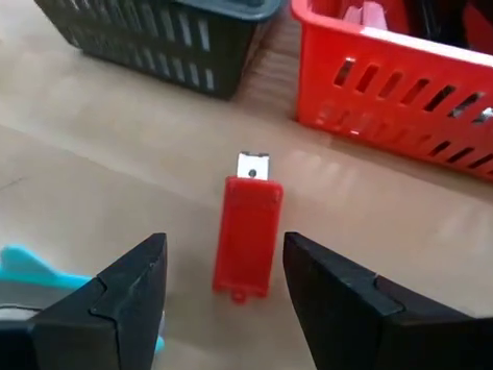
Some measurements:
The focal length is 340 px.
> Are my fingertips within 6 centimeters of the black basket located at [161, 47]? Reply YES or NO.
NO
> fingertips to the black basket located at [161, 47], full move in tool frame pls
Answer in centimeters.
Move 2.5 centimeters left, 6.1 centimeters up and 4.6 centimeters forward.
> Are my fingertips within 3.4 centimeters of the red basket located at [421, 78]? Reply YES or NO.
NO
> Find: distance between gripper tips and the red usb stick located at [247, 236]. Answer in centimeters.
It's 1.2 centimeters.
